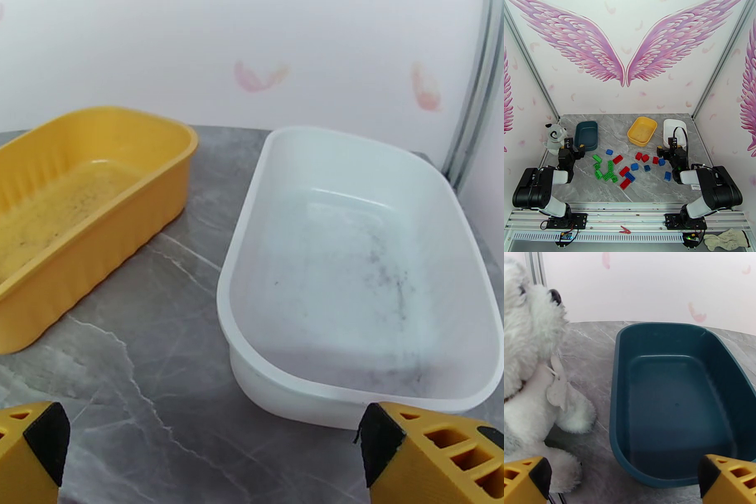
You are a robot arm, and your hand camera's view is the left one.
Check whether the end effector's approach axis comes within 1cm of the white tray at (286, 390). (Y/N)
N.
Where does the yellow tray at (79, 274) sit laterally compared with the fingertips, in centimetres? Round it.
8cm left to line up with the yellow tray at (79, 274).
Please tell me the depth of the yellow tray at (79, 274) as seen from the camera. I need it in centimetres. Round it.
It's 21cm away.
